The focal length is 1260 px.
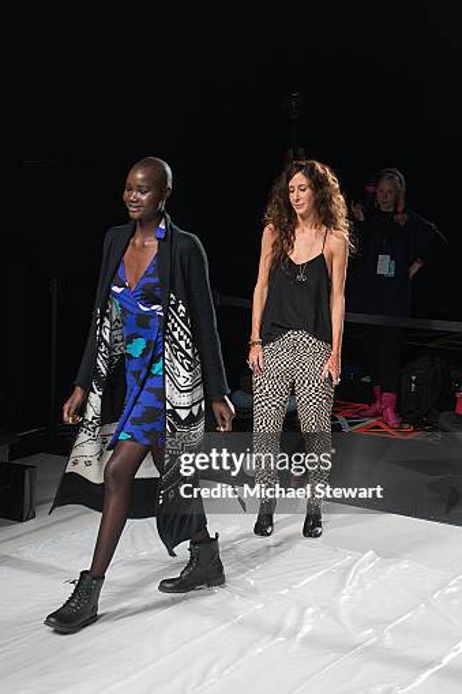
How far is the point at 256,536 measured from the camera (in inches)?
201

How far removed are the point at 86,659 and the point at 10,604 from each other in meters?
0.56

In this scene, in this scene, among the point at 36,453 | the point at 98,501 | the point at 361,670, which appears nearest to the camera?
the point at 361,670

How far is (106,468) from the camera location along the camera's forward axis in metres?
4.06

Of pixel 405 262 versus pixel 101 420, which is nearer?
pixel 101 420

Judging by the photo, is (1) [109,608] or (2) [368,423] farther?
(2) [368,423]

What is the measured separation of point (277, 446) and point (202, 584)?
2.77ft

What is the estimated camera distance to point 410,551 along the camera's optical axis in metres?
4.92

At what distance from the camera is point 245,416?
669 cm

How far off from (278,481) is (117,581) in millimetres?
1466

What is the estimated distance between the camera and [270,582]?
450 centimetres

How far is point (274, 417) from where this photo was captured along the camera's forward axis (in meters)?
5.01

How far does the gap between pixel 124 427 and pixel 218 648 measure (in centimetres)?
77

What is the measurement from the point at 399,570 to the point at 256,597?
617mm

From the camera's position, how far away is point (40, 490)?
18.5 ft

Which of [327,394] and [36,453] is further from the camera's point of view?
[36,453]

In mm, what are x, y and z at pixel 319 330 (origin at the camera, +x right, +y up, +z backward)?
(345, 64, -4887)

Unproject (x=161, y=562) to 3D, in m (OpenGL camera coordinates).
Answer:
(-0.26, -0.81, -4.73)

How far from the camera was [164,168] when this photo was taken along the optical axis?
13.5ft

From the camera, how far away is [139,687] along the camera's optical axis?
3.59 metres

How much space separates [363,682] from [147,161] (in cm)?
177

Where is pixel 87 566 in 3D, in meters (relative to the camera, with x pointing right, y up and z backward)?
(-0.53, -0.81, -4.65)

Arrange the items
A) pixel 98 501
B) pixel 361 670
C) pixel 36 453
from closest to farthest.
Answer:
pixel 361 670 < pixel 98 501 < pixel 36 453
